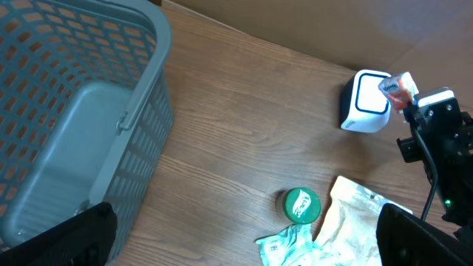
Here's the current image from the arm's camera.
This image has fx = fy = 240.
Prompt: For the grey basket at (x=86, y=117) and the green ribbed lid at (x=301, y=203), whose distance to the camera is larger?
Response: grey basket

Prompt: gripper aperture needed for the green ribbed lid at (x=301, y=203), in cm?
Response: 6.8

